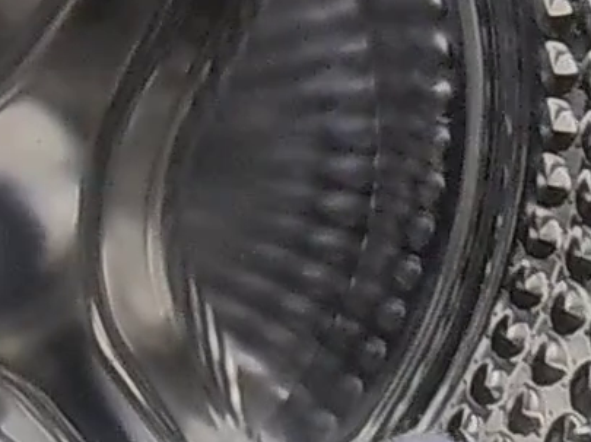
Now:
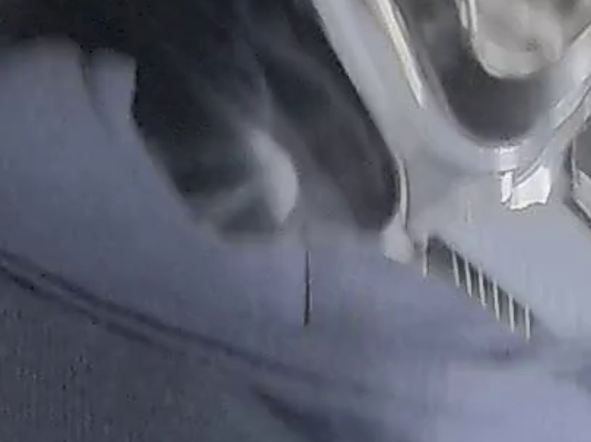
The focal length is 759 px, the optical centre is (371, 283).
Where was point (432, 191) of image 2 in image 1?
out of view
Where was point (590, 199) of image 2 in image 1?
out of view
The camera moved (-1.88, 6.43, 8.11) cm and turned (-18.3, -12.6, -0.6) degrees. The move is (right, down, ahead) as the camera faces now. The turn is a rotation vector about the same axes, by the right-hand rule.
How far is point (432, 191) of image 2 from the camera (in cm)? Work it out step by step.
In image 1: out of view, so can't triangulate
Depth ≈ 33.9 cm
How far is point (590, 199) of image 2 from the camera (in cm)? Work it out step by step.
In image 1: out of view, so can't triangulate
Depth ≈ 34.0 cm
